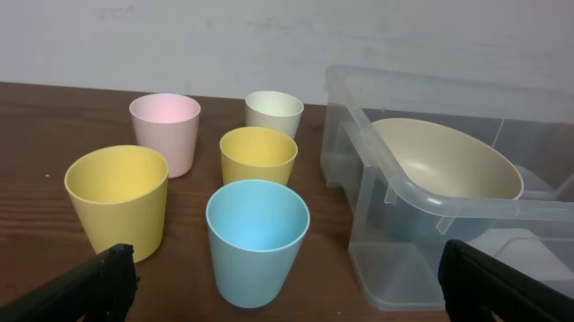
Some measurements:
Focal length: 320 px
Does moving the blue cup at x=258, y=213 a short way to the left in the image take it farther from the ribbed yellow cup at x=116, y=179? no
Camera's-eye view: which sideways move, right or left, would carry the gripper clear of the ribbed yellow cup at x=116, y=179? right
